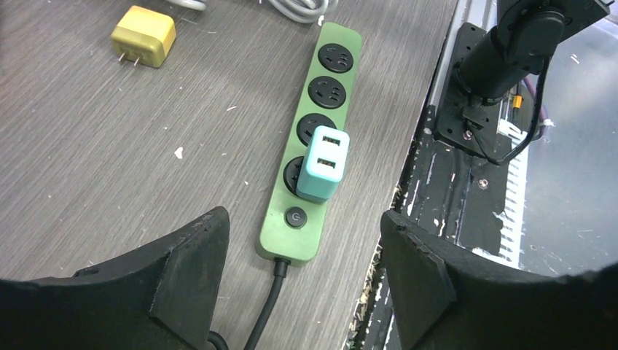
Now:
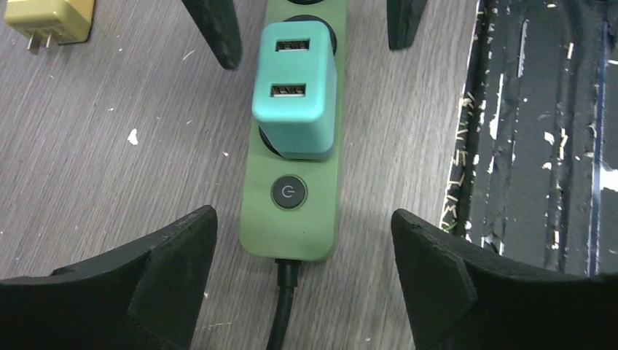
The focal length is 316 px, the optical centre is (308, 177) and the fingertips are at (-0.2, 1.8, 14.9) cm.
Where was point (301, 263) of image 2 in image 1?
[289, 264]
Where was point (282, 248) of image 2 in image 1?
[285, 249]
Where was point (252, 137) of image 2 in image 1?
[279, 178]
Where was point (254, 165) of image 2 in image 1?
[277, 196]
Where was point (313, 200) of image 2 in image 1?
[309, 225]
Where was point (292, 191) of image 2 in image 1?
[298, 217]
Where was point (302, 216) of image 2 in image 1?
[301, 233]
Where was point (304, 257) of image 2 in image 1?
[298, 258]
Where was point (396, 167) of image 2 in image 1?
[353, 218]
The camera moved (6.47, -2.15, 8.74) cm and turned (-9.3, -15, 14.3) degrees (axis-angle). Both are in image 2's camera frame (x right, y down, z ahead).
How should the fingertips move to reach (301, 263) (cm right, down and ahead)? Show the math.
In image 1: (289, 264)
Lens distortion: small
Without the rotation = (289, 264) rotated by (9.3, 15, -14.3) degrees = (387, 204)
Shift in x = 387 − 301 = 86 px
Pixels from centre = 387 − 308 = 79 px
Depth = (focal length × move right − pixels from centre × move ahead) / shift = (316 × 6.47 − 79 × 8.74) / 86 = (2044.52 − 690.46) / 86 = 1354.06 / 86 = 15.7 cm
Right of the camera = (x − centre x) × depth / focal length = (301 − 308) × 15.7 / 316 = -0.3 cm
Down from the camera = (y − centre y) × depth / focal length = (263 − 177) × 15.7 / 316 = 4.3 cm
From the fingertips = (right, down, depth) − fingertips = (-0.3, 4.3, 15.7) − (-0.2, 1.8, 14.9) = (-0.1, 2.5, 0.8) cm
Would the fingertips close on that exact spot? no
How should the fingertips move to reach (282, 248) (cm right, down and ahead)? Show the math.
In image 1: (285, 249)
Lens distortion: small
Without the rotation = (285, 249) rotated by (9.3, 15, -14.3) degrees = (380, 191)
Shift in x = 380 − 282 = 98 px
Pixels from centre = 380 − 308 = 72 px
Depth = (focal length × move right − pixels from centre × move ahead) / shift = (316 × 6.47 − 72 × 8.74) / 98 = (2044.52 − 629.28) / 98 = 1415.24 / 98 = 14.4 cm
Right of the camera = (x − centre x) × depth / focal length = (282 − 308) × 14.4 / 316 = -1.2 cm
Down from the camera = (y − centre y) × depth / focal length = (248 − 177) × 14.4 / 316 = 3.2 cm
From the fingertips = (right, down, depth) − fingertips = (-1.2, 3.2, 14.4) − (-0.2, 1.8, 14.9) = (-1.0, 1.4, -0.5) cm
Would the fingertips close on that exact spot? yes
